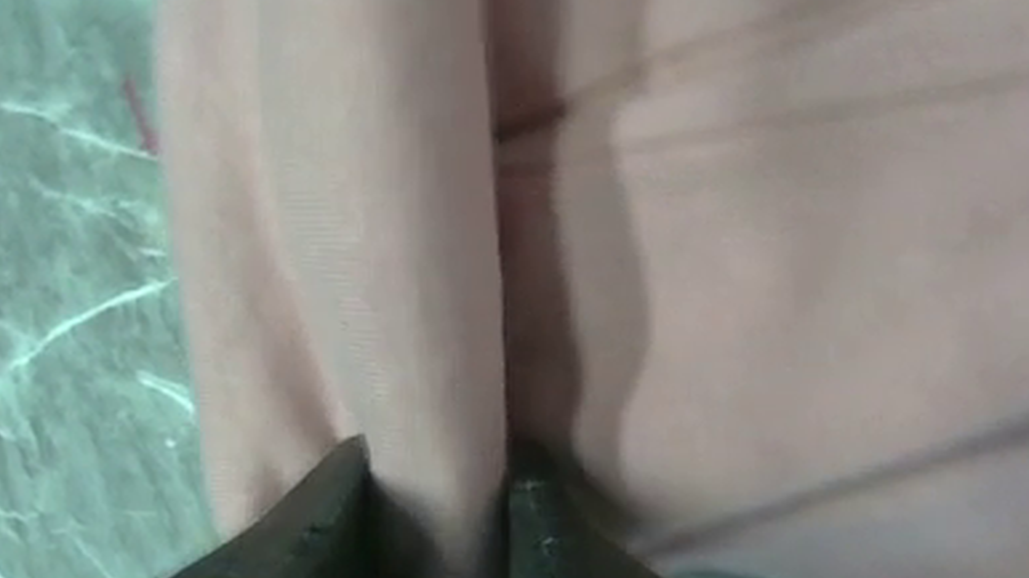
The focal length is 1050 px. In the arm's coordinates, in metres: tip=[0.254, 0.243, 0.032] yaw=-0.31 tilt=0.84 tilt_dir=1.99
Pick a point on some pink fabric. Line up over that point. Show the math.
Pink fabric: at (766, 107)
Going straight down, the gripper lands at: (499, 434)
Offset right in the image ≈ 0.039 m
Offset up in the image ≈ 0.050 m
Image right, in the arm's axes = (cos(yaw), sin(yaw)) = (cos(-0.31), sin(-0.31)) = (0.952, -0.305)
Image up, in the arm's axes = (-sin(yaw), cos(yaw)) = (0.305, 0.952)
Move = offset right × image right + offset up × image up = 0.039 × (0.952, -0.305) + 0.050 × (0.305, 0.952) = (0.052, 0.036) m
Goal = tip + move = (0.254, 0.243) + (0.052, 0.036) = (0.306, 0.279) m
Length of the move = √(0.052² + 0.036²) = 0.063 m
Lined up to begin with (within 0.02 m)? 0.063 ≥ 0.02, so no
